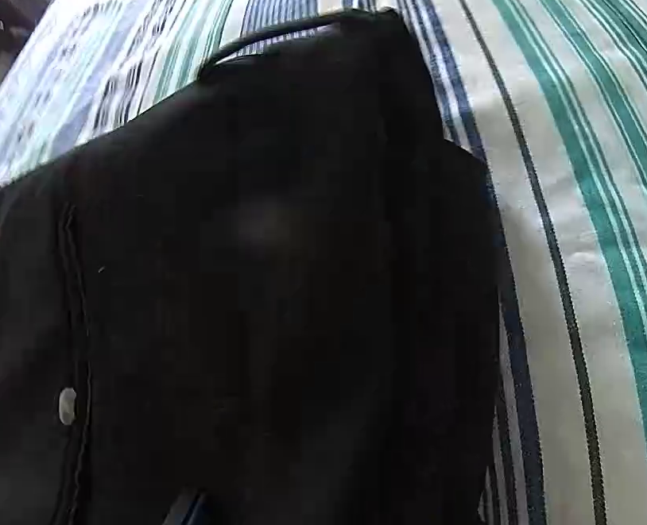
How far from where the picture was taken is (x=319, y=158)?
4.29 inches

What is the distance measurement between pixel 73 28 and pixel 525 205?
725 mm

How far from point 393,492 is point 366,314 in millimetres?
36

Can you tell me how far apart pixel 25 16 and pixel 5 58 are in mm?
226

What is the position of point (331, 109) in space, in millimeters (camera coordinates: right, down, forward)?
(2, -36, 112)

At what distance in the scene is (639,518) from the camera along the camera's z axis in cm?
8.1

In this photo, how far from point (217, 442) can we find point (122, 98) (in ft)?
1.014

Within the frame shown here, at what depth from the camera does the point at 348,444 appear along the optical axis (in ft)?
0.293

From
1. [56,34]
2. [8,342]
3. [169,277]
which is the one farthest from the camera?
[56,34]

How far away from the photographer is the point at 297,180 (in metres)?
0.109

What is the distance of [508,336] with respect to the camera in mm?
120

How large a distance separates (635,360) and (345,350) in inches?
2.82

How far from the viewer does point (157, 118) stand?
0.130m

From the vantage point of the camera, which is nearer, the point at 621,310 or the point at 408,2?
the point at 621,310

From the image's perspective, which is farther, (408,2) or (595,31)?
(408,2)

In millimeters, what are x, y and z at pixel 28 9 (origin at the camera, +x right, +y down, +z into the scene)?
(-1379, -1327, 1842)

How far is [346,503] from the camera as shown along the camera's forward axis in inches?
3.35

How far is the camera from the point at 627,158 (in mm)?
128

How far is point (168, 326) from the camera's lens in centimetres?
11.2

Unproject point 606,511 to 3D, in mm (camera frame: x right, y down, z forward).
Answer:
(64, 52, 86)

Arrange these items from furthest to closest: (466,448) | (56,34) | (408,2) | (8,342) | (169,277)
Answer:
(56,34), (408,2), (8,342), (169,277), (466,448)

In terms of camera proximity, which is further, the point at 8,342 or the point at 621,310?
the point at 8,342

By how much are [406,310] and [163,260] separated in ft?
0.197
